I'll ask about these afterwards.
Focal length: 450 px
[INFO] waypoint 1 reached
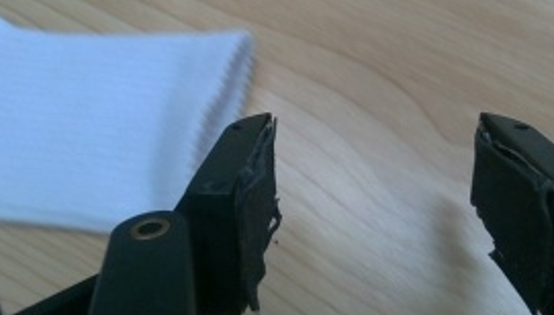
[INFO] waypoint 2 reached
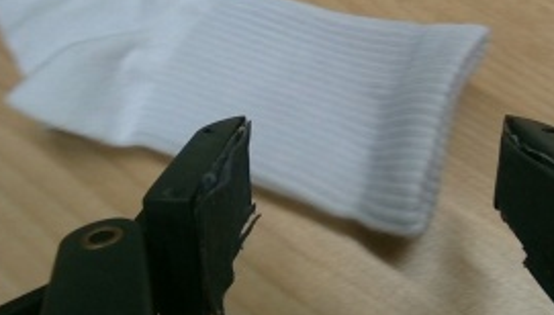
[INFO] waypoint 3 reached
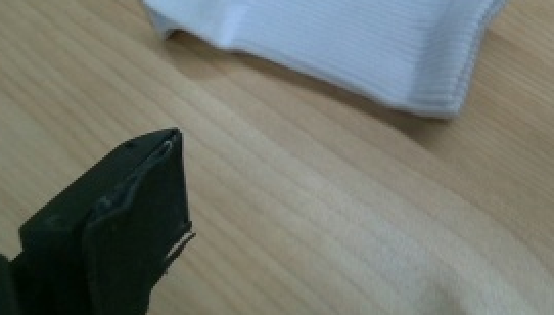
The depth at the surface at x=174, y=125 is 18.9 cm.
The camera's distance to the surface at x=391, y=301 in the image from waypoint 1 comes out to 12.2 cm.
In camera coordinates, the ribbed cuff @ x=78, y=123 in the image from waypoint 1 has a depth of 16.1 cm.
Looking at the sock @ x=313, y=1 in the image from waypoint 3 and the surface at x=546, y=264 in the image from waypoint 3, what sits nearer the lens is the surface at x=546, y=264 in the image from waypoint 3.
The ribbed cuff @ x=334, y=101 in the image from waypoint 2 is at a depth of 14.5 cm.
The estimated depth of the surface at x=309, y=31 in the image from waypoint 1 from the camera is 16.0 cm.
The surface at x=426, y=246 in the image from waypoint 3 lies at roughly 15.5 cm from the camera.
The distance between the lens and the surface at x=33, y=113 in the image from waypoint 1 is 16.7 cm.
